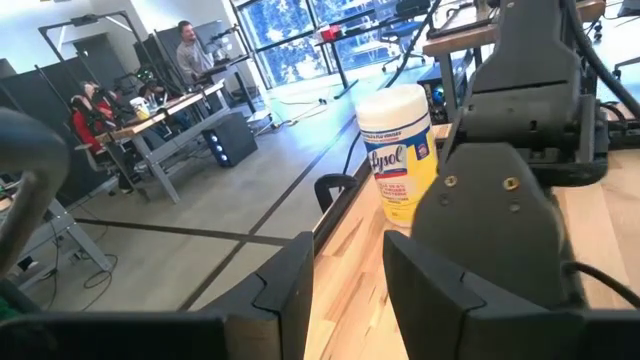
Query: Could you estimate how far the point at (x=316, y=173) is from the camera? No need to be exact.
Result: Approximately 292 centimeters.
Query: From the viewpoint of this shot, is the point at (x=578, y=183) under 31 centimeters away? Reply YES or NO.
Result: YES
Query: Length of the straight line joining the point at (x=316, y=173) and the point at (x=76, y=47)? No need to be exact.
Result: I'd say 312 centimeters.
